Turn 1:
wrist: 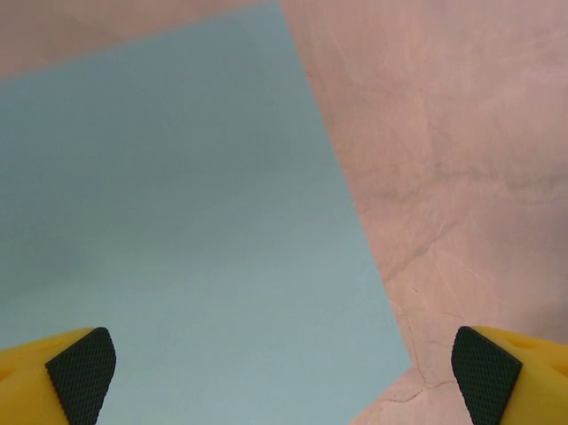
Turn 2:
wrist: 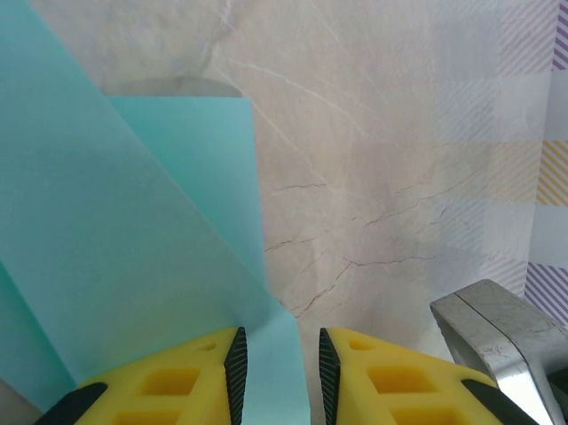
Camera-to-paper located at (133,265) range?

Roughly 0.074 metres.

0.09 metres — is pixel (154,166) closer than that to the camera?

Yes.

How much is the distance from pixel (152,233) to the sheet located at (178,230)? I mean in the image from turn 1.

Roughly 0.009 metres.

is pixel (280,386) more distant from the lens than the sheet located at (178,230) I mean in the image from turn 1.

Yes.

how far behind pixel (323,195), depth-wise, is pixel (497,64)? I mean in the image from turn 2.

Roughly 0.121 metres.

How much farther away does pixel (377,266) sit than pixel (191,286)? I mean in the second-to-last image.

Roughly 0.040 metres.

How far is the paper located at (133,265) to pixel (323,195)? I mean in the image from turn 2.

Roughly 0.066 metres.

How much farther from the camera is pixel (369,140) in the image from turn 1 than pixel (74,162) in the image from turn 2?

0.099 metres.

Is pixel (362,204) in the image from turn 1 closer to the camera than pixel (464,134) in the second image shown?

Yes.

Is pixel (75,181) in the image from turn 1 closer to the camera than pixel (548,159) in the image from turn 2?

Yes.

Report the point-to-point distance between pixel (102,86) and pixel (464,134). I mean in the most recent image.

Roughly 0.208 metres.

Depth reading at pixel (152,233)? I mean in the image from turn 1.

Roughly 0.123 metres.

